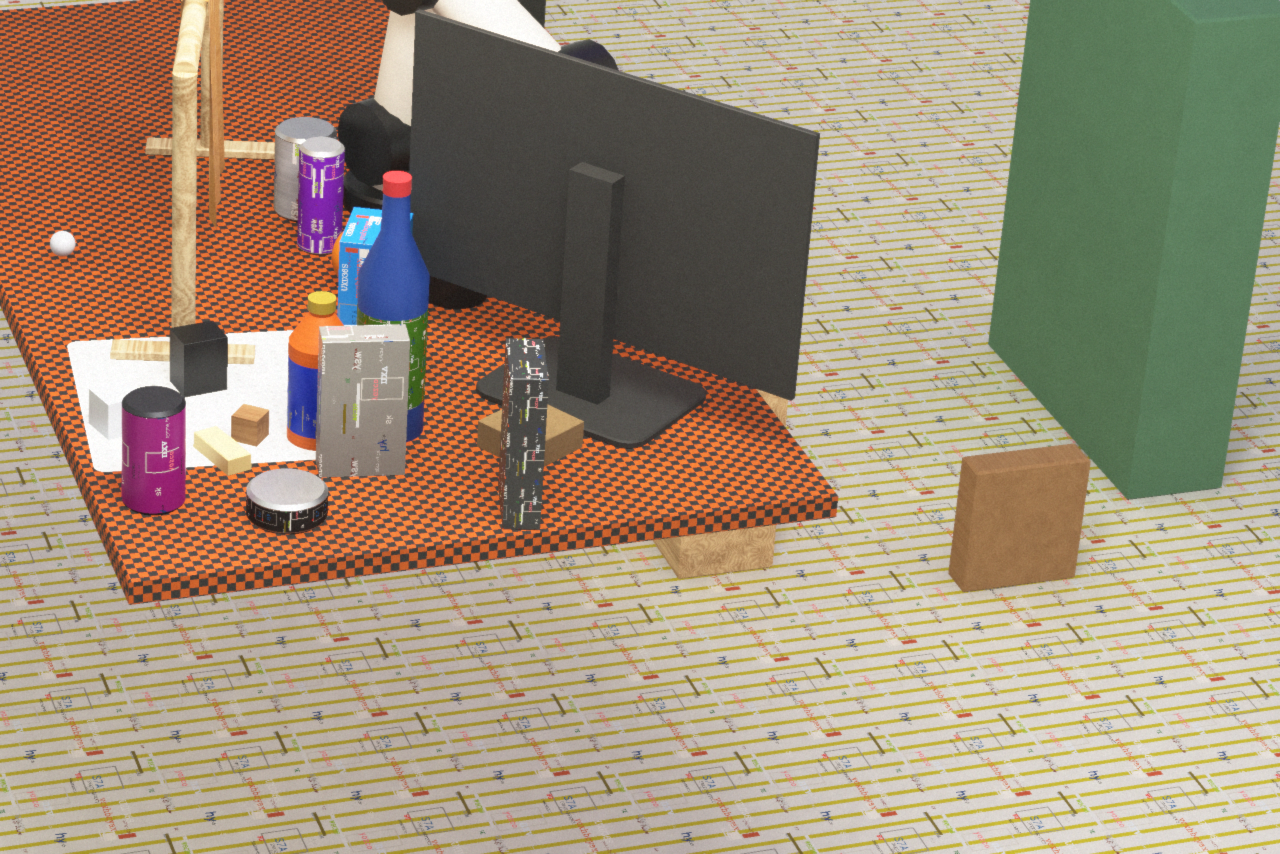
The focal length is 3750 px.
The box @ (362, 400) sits 3.95 m from the camera.
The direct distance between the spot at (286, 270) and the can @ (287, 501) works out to 0.60 m.
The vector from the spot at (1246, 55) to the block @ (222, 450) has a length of 2.04 m.
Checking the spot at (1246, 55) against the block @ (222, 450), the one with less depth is the block @ (222, 450).
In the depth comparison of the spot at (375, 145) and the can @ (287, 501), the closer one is the can @ (287, 501).
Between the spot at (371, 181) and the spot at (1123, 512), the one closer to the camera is the spot at (371, 181).
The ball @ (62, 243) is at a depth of 4.38 m.
